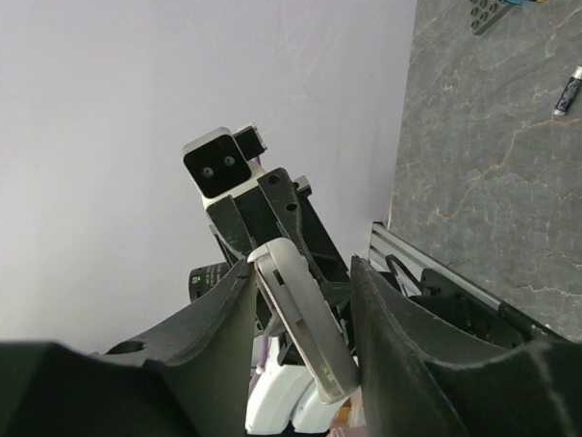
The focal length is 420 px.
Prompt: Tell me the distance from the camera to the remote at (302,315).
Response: Somewhere near 12.3 centimeters.

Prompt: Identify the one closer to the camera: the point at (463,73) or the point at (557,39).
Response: That would be the point at (557,39).

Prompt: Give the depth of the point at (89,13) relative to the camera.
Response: Roughly 61.3 centimeters from the viewpoint.

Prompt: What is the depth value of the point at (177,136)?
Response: The depth is 67.4 centimeters.

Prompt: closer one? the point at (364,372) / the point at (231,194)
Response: Going with the point at (364,372).

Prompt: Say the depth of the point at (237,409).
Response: Approximately 9.9 centimeters.

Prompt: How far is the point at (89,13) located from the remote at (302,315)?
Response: I'd say 65.8 centimeters.

